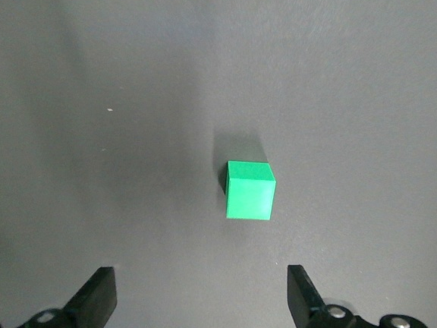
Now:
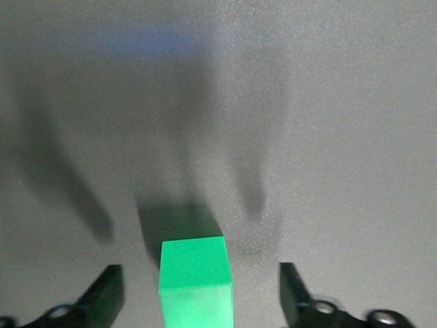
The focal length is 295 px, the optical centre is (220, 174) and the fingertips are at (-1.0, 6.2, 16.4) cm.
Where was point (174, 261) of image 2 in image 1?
[237, 168]
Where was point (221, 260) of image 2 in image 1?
[268, 171]
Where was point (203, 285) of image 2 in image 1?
[257, 180]
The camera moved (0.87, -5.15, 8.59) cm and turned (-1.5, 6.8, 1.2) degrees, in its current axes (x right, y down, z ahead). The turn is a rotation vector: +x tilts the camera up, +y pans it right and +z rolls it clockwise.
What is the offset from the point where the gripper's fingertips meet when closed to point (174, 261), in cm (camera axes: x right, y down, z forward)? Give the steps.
Match in image 1: (237, 168)
Lens distortion: small
Without the rotation = (237, 168) rotated by (1.5, -6.8, -1.2) degrees = (202, 160)
Shift in y = 160 − 261 = -101 px
Pixels from centre = 160 − 174 = -14 px
Depth = (focal length × move down − pixels from centre × move ahead) ÷ shift = (295 × (-5.15) − (-14) × 8.59) ÷ (-101) = (-1519.25 − (-120.26)) ÷ (-101) = -1398.99 ÷ (-101) = 13.9 cm
Right of the camera = (x − centre x) × depth ÷ focal length = (174 − 220) × 13.9 ÷ 295 = -2.2 cm
Down from the camera = (y − centre y) × depth ÷ focal length = (261 − 174) × 13.9 ÷ 295 = 4.1 cm
From the fingertips = (right, down, depth) − fingertips = (-2.2, 4.1, 13.9) − (-1.0, 6.2, 16.4) = (-1.2, -2.1, -2.5) cm
Is that point where the fingertips would close? no
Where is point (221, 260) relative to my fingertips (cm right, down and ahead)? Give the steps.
Match in image 1: (268, 171)
Lens distortion: small
Without the rotation = (268, 171) rotated by (1.5, -6.8, -1.2) degrees = (232, 163)
Shift in y = 163 − 260 = -97 px
Pixels from centre = 163 − 174 = -11 px
Depth = (focal length × move down − pixels from centre × move ahead) ÷ shift = (295 × (-5.15) − (-11) × 8.59) ÷ (-97) = (-1519.25 − (-94.49)) ÷ (-97) = -1424.76 ÷ (-97) = 14.7 cm
Right of the camera = (x − centre x) × depth ÷ focal length = (221 − 220) × 14.7 ÷ 295 = 0.0 cm
Down from the camera = (y − centre y) × depth ÷ focal length = (260 − 174) × 14.7 ÷ 295 = 4.3 cm
From the fingertips = (right, down, depth) − fingertips = (0.0, 4.3, 14.7) − (-1.0, 6.2, 16.4) = (1.0, -1.9, -1.7) cm
Is that point where the fingertips would close? no
